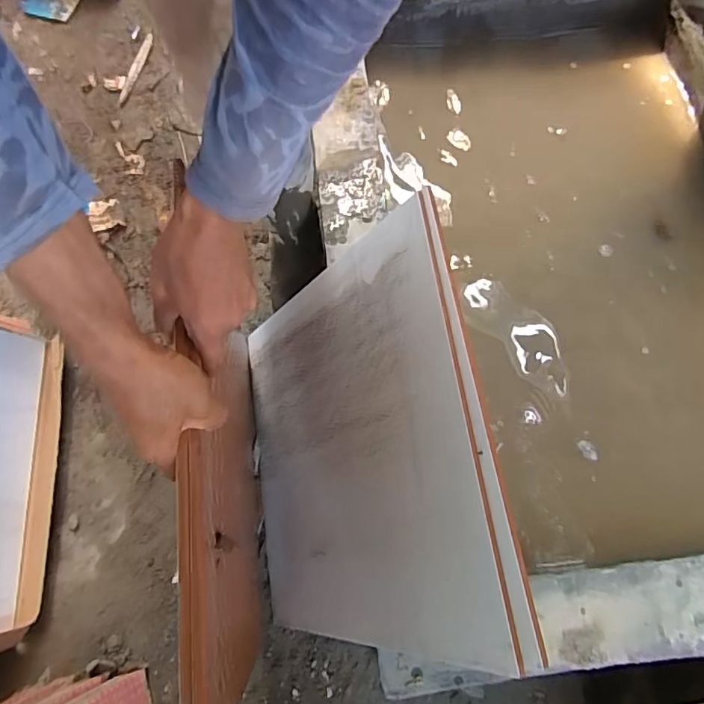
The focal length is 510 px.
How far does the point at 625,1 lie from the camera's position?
1059mm

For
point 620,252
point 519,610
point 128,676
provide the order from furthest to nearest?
point 620,252, point 128,676, point 519,610

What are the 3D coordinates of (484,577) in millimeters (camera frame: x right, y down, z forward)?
(126, 215, 482)

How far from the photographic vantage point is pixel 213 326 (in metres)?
0.42

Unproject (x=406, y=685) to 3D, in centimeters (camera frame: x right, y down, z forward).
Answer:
(6.9, 41.7, 63.2)

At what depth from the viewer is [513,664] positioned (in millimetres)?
452

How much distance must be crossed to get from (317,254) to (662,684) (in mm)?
924

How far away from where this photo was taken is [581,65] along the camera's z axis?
1.08 metres

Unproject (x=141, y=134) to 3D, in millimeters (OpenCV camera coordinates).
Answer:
(-475, -492, 1143)

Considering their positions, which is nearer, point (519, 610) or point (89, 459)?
point (519, 610)

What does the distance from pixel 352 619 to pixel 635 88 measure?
1.13 metres

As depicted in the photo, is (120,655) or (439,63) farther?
(439,63)

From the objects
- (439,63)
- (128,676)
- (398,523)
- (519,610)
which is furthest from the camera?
(439,63)

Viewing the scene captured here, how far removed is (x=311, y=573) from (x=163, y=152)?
92.8 centimetres

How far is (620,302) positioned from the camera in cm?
85.9

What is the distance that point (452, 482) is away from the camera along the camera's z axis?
0.52 m

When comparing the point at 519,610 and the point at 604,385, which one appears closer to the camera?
the point at 519,610

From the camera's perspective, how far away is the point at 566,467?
80.6 cm

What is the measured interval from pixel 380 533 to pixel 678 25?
44.52 inches

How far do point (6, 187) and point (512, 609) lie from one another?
507 millimetres

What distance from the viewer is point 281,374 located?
2.825 feet

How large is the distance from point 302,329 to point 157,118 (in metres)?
0.70

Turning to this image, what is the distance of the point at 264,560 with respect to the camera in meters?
0.87
